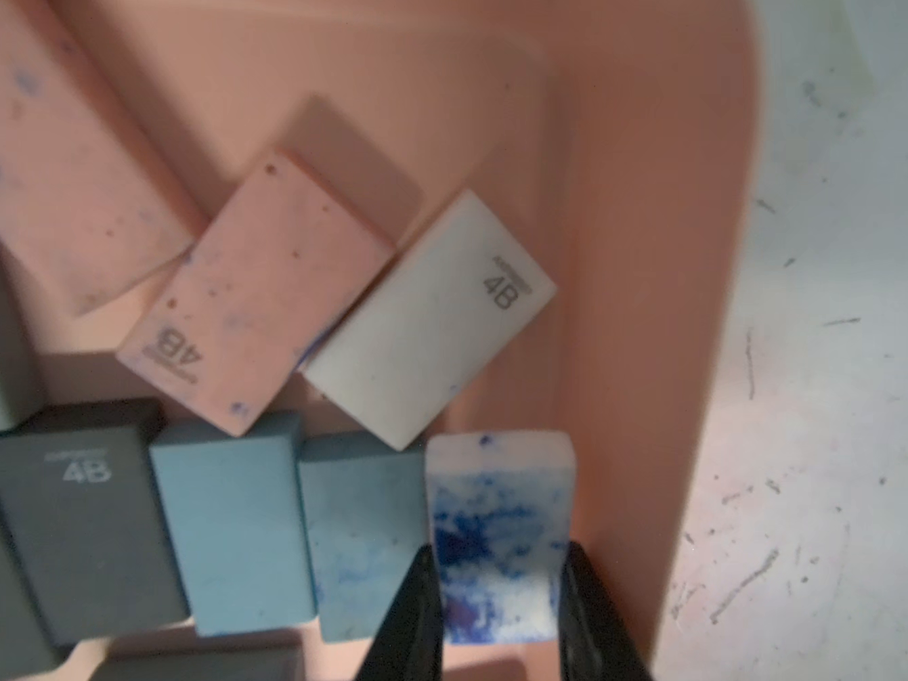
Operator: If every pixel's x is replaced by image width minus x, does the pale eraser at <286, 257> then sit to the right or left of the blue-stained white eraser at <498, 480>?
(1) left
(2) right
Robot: 2
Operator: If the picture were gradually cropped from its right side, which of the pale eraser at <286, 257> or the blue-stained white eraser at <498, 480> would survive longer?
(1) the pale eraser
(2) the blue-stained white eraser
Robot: 1
